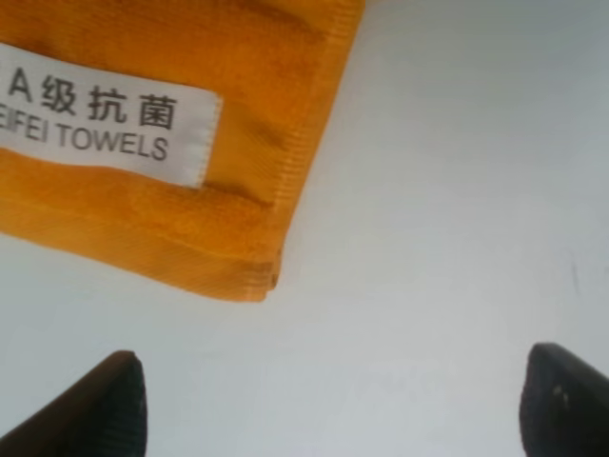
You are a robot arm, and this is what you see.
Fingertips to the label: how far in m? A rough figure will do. Roughly 0.09m
